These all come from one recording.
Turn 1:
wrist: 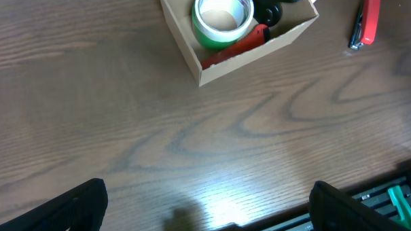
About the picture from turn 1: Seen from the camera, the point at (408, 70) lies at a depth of 415mm.
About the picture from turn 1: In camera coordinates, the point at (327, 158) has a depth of 390mm.
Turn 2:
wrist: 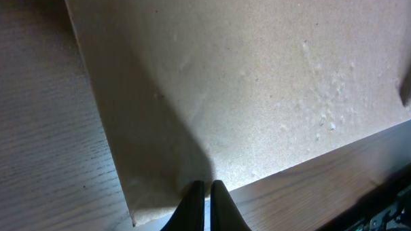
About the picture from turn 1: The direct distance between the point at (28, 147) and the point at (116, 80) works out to 185mm.
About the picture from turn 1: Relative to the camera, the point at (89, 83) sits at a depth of 384mm.
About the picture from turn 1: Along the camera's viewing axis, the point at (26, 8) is 393mm out.
